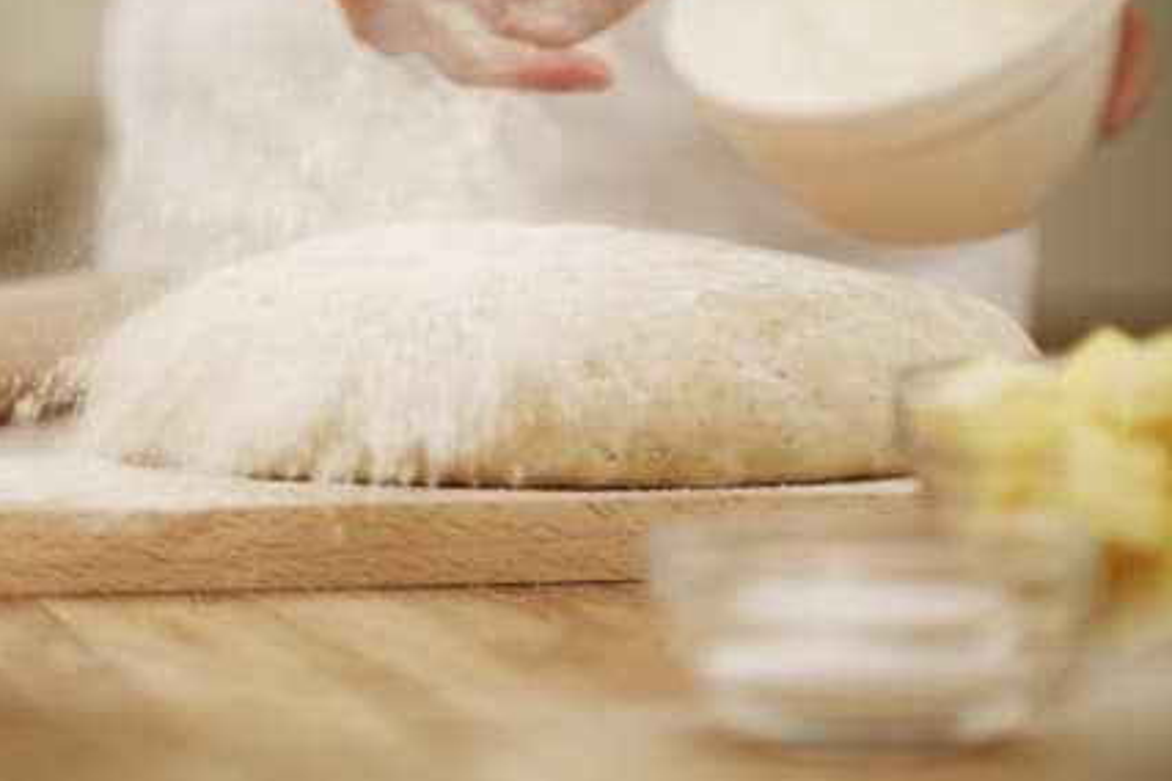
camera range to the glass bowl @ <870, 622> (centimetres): 97.8
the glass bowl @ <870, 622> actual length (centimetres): 10.1
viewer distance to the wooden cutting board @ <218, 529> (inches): 49.6
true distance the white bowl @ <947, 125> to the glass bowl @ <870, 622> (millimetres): 567
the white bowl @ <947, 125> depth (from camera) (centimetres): 152.0
